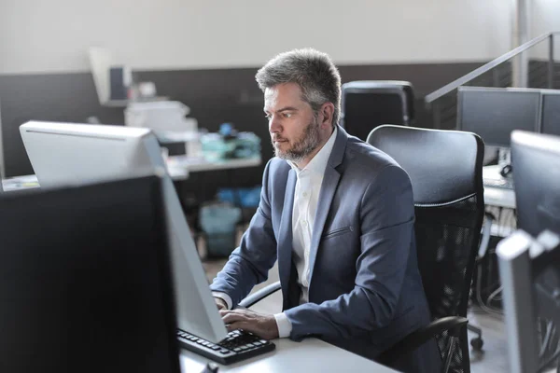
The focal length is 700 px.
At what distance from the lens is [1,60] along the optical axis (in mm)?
4977

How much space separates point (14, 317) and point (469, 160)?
55.1 inches

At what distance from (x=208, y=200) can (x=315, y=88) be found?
14.1 feet

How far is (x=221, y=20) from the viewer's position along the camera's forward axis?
6.00 meters

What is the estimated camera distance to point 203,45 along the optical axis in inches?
233

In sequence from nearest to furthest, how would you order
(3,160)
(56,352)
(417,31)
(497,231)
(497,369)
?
(56,352) < (497,369) < (497,231) < (3,160) < (417,31)

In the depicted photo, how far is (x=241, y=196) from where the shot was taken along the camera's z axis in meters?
5.98

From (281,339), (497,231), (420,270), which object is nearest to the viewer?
(281,339)

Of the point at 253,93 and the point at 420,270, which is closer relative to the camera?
the point at 420,270

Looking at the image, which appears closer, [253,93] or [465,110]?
[465,110]

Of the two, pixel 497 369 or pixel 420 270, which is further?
pixel 497 369

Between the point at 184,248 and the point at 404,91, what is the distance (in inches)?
128

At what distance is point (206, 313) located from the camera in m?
1.17

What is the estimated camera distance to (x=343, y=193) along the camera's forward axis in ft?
5.85

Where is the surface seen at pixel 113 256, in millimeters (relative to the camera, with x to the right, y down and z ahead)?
(-202, 85, 854)

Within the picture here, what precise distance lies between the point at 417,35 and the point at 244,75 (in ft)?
7.21

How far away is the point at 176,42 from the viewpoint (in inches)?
228

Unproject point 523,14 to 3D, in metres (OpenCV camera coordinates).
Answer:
(2.68, -1.90, 7.75)

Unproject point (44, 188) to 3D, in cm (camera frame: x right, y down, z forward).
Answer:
(-27, 0, 81)

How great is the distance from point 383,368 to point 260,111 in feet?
16.4

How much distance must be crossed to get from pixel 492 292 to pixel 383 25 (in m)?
3.88

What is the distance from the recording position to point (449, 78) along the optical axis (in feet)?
25.0

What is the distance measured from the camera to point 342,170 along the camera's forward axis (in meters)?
1.82
